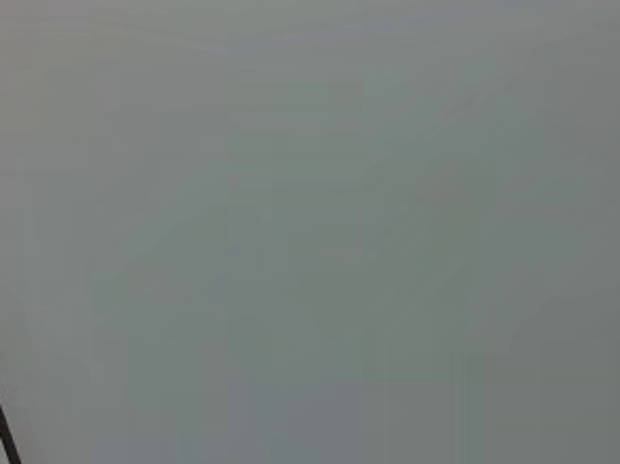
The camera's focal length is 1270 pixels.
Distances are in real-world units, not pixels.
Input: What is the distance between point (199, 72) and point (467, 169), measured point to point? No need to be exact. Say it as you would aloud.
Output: Ten centimetres
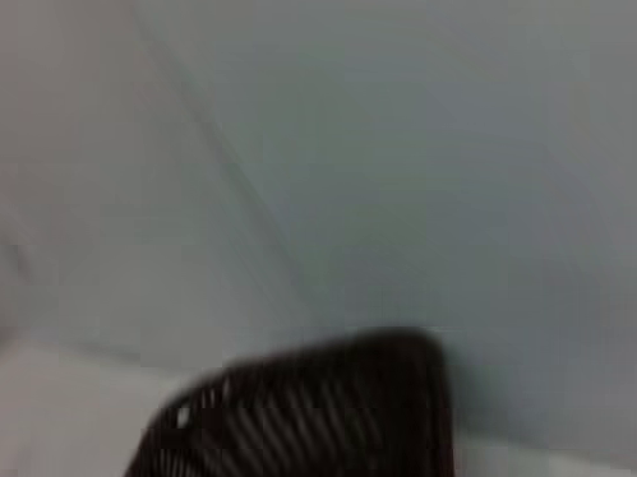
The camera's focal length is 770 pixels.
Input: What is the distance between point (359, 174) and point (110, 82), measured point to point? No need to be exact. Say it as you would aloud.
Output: Eighteen centimetres
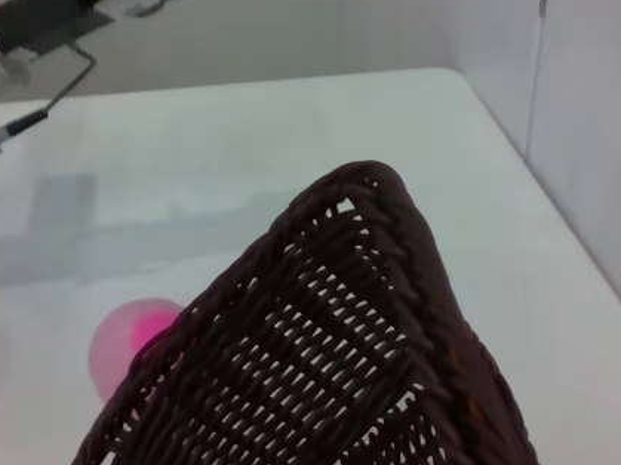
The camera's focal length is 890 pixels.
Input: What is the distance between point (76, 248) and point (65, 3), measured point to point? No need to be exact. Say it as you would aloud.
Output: Twenty-one centimetres
